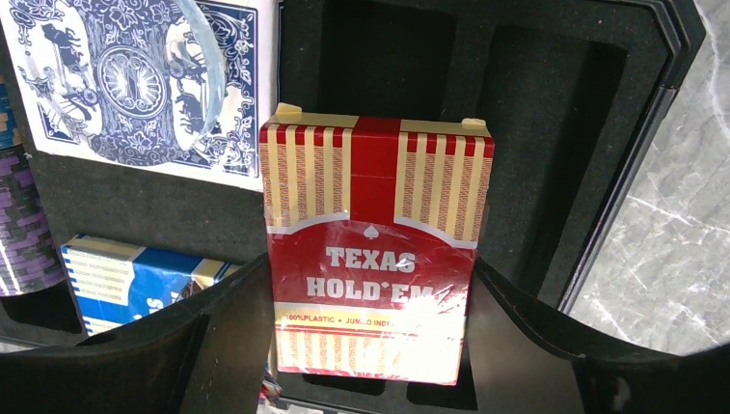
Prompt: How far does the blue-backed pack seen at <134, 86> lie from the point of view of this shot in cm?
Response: 13.6

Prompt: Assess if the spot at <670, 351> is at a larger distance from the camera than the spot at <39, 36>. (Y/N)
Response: Y

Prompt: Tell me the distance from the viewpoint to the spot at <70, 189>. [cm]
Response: 17.3

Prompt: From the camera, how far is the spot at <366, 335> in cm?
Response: 13.2

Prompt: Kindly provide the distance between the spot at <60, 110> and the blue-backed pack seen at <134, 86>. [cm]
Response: 3.0

